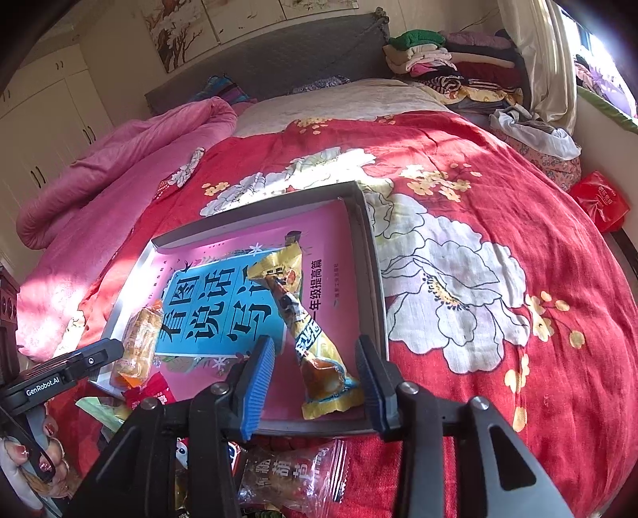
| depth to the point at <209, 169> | 479 millimetres |
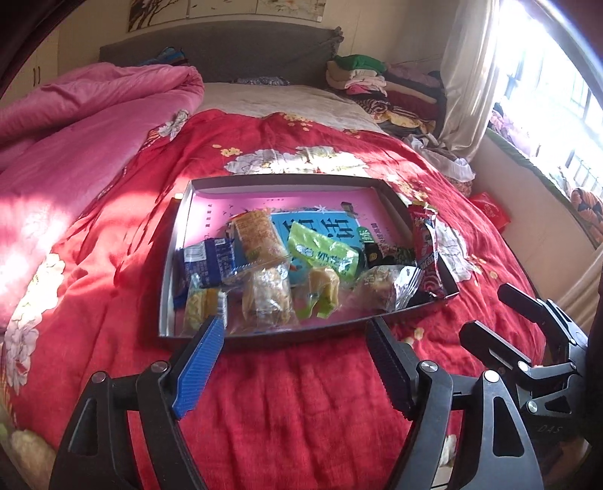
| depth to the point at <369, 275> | 210 millimetres |
